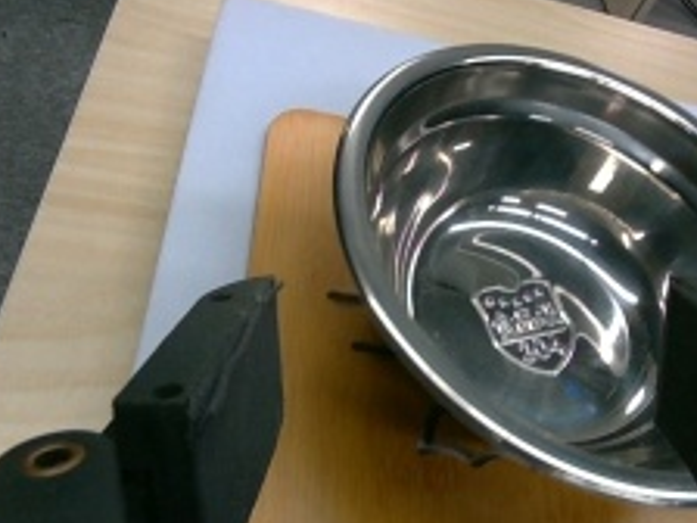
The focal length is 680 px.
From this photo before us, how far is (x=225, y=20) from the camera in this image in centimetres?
25.5

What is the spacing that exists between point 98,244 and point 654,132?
0.567ft

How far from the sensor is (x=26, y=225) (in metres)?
0.957

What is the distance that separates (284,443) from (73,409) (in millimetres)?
59

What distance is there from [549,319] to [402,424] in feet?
0.188

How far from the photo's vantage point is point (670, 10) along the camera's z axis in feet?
5.883

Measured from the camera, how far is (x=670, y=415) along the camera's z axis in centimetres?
9.5

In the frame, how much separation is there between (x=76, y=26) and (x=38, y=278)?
3.780ft

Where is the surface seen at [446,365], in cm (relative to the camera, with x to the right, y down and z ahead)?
(1.9, 2.0, 12.8)

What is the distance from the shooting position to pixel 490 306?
19.3 cm

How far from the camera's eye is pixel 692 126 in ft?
0.644

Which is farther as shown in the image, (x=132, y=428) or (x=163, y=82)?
(x=163, y=82)

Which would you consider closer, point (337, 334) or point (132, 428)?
point (132, 428)

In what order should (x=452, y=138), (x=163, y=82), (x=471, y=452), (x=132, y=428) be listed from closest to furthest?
(x=132, y=428)
(x=471, y=452)
(x=452, y=138)
(x=163, y=82)

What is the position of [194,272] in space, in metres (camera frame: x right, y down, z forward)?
(-0.041, 0.003, 0.189)

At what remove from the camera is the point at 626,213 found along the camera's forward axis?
0.206 m

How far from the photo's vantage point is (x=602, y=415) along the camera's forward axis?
6.97 inches

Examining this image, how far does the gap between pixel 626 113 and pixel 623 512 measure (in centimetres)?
11.6

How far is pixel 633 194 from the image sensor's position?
0.671ft

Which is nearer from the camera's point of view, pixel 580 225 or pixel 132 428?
pixel 132 428

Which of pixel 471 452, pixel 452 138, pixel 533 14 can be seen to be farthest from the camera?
pixel 533 14

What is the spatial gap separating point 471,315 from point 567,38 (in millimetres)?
220

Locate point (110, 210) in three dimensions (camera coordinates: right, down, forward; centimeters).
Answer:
(-7.4, -1.6, 21.9)
